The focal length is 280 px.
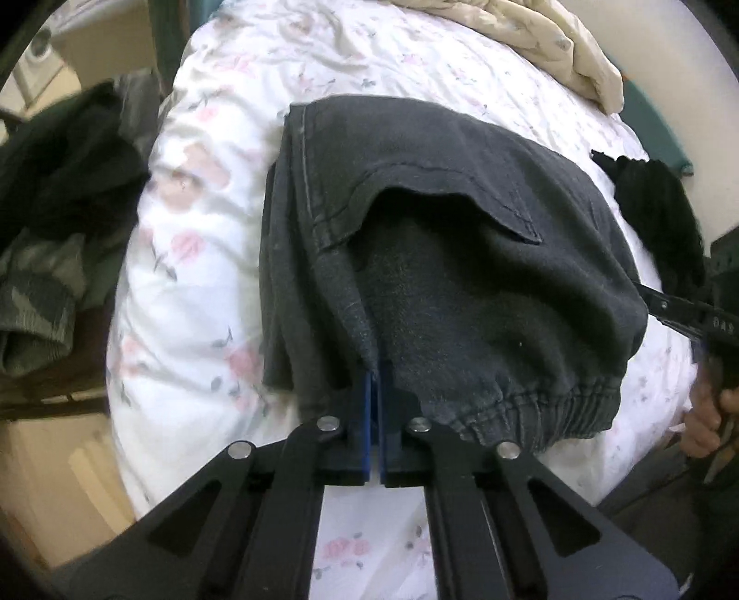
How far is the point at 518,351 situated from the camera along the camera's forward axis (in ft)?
0.483

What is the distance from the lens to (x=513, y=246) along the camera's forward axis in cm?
15.1

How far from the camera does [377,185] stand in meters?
0.136

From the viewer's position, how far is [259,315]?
163 millimetres

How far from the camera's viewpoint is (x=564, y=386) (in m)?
0.141

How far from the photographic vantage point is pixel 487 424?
133 millimetres

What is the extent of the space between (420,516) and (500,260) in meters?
0.183

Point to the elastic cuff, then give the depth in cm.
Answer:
(545, 410), 14.2 cm

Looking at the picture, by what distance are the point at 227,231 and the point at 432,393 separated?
155mm

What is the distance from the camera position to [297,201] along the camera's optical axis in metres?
0.154

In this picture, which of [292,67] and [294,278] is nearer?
[294,278]

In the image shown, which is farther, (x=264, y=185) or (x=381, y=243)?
(x=264, y=185)

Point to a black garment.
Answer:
[655, 207]

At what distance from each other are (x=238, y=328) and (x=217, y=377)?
32 millimetres

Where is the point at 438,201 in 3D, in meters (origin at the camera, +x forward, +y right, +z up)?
(0.153, 0.039, 0.055)

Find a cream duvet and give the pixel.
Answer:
(545,41)

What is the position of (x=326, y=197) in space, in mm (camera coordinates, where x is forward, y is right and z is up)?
(145, -22, 53)

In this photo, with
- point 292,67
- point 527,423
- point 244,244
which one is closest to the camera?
point 527,423

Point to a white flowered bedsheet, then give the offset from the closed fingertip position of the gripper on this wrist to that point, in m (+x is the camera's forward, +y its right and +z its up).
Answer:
(194, 286), offset (0.018, -0.105, 0.041)

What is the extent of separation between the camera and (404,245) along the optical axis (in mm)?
150

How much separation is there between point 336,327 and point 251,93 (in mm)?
235
